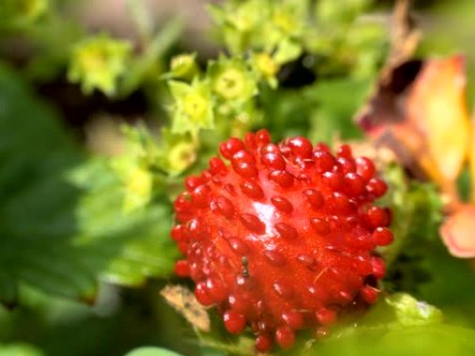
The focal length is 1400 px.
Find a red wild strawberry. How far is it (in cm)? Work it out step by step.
Pixel: (282, 236)
Opposite edges: (176, 241), (389, 230)
Size in the image = sqrt((389 - 176)^2 + (241 - 230)^2) = 213 px
True size ≈ 1.1 cm
Distance from the camera = focal length * true size / size in the image = 1400 * 1.1 / 213 = 7.2 cm
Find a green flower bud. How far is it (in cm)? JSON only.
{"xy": [99, 63], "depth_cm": 9.4}
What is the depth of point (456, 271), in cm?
9.7
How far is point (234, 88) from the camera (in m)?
0.083
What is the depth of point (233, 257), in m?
0.073
